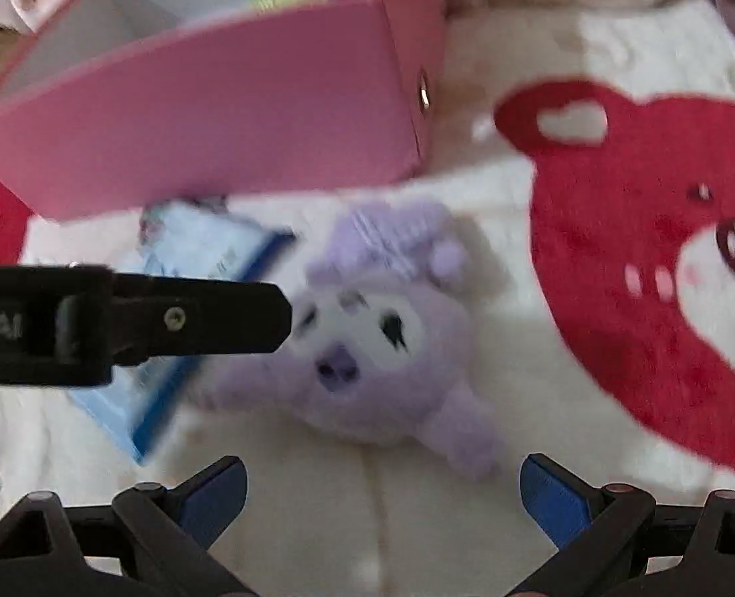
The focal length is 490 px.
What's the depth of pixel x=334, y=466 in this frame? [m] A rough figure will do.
0.17

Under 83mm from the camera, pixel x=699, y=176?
no

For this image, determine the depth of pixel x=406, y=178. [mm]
236

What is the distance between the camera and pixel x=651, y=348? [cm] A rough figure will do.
16

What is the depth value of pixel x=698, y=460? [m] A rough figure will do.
0.13

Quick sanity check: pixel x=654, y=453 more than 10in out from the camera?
no

